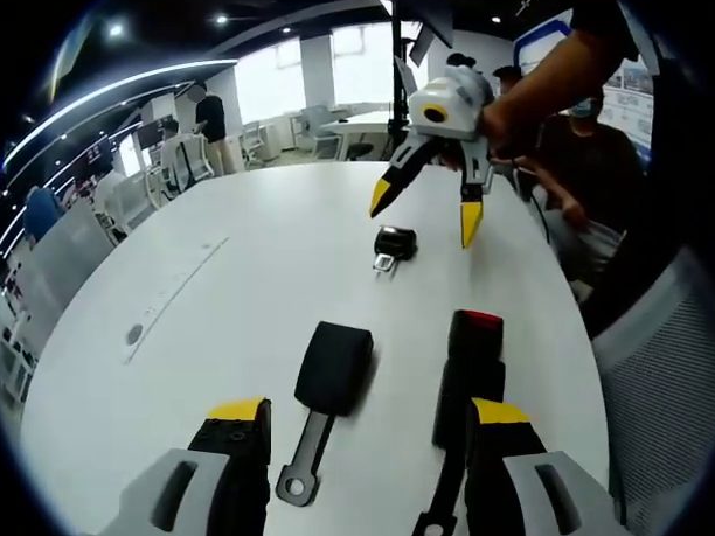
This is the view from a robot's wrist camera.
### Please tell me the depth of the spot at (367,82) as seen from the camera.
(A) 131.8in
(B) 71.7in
(A) 131.8in

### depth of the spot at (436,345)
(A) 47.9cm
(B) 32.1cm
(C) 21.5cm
(C) 21.5cm

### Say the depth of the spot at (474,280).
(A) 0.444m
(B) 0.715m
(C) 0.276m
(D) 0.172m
(C) 0.276m

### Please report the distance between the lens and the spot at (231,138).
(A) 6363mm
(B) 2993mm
(B) 2993mm

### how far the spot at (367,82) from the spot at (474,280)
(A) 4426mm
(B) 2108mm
(A) 4426mm

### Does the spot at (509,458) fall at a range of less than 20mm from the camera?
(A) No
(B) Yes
(A) No

